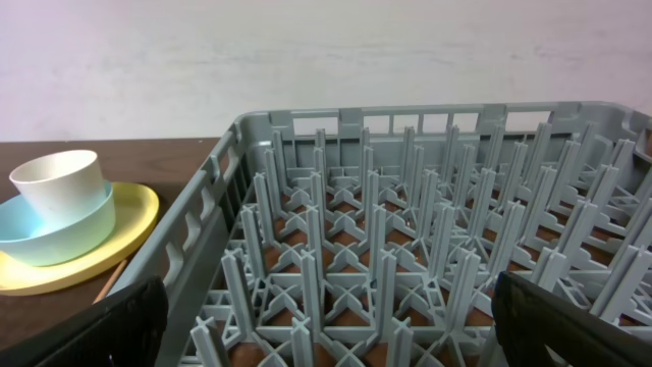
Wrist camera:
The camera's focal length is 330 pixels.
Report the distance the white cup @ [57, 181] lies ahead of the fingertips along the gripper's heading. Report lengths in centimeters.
21.8
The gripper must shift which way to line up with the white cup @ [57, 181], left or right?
left
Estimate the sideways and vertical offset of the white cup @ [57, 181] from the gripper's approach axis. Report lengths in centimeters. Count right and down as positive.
(-26.2, 6.2)
